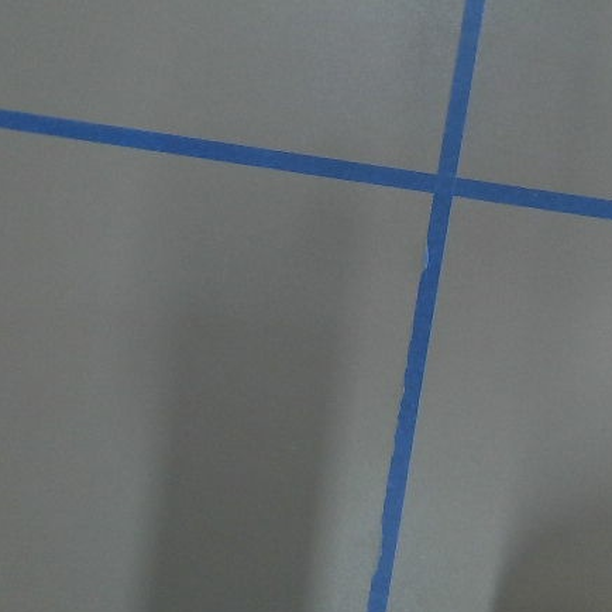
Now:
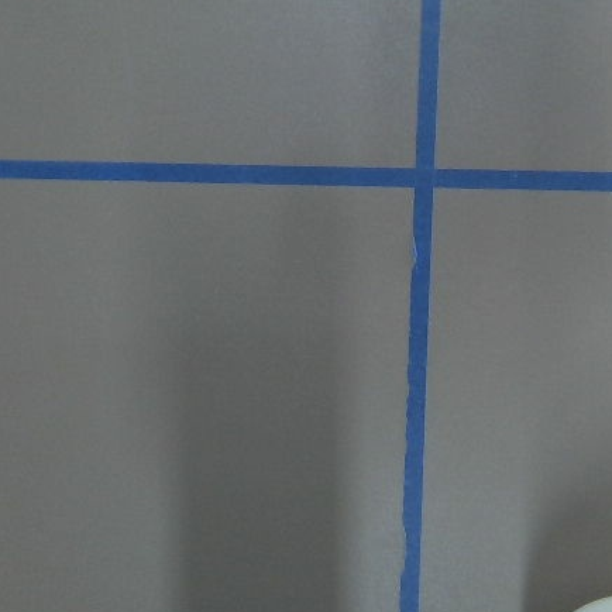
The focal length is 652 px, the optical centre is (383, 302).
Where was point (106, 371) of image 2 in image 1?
[103, 337]
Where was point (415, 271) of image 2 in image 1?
[424, 276]
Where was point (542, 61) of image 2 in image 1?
[575, 85]
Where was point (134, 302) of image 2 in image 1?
[140, 272]
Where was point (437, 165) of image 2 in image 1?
[460, 174]
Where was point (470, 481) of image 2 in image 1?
[452, 491]
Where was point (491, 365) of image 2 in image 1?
[487, 379]
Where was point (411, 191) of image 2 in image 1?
[430, 196]
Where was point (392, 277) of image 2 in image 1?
[401, 279]
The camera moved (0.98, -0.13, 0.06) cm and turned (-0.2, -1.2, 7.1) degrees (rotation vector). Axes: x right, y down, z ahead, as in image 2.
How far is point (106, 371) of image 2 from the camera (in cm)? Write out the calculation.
Match in image 1: (103, 337)
Lens distortion: small
With the camera's turn undone = (103, 337) rotated by (0.2, 1.2, -7.1) degrees = (125, 368)
Shift in x = 125 − 106 = 19 px
Pixels from centre = 125 − 383 = -258 px
Depth = (focal length × move right − pixels from centre × move ahead) / shift = (652 × 0.98 − (-258) × 0.06) / 19 = (638.96 − (-15.48)) / 19 = 654.44 / 19 = 34.4 cm
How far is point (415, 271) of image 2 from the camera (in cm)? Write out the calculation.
Match in image 1: (424, 276)
Lens distortion: small
With the camera's turn undone = (424, 276) rotated by (0.2, 1.2, -7.1) degrees = (434, 268)
Shift in x = 434 − 415 = 19 px
Pixels from centre = 434 − 383 = 51 px
Depth = (focal length × move right − pixels from centre × move ahead) / shift = (652 × 0.98 − 51 × 0.06) / 19 = (638.96 − 3.06) / 19 = 635.9 / 19 = 33.5 cm
